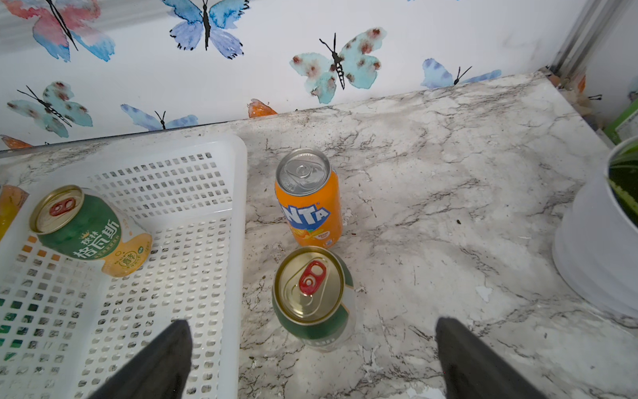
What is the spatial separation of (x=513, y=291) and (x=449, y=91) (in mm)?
306

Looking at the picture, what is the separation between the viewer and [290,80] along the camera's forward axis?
1.470 feet

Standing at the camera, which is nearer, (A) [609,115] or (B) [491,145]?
(B) [491,145]

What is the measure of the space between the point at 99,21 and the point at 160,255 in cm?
33.7

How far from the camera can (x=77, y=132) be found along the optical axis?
51.2 centimetres

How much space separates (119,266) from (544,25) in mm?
672

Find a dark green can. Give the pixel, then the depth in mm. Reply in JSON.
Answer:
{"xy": [310, 299], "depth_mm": 196}

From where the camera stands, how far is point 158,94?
0.457 meters

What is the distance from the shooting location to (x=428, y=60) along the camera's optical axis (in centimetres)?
43.0

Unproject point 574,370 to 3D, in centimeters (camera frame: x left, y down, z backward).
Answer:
(-22.3, 13.9, -25.1)

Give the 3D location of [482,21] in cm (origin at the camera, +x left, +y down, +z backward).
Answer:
(-24.1, -24.7, -39.4)

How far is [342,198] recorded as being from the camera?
371 millimetres

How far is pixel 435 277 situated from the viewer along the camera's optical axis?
0.997ft

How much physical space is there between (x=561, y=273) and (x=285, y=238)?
298mm

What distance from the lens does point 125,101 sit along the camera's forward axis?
0.467 m

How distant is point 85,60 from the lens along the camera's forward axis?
0.409 metres

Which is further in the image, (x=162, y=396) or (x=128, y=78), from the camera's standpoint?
(x=128, y=78)
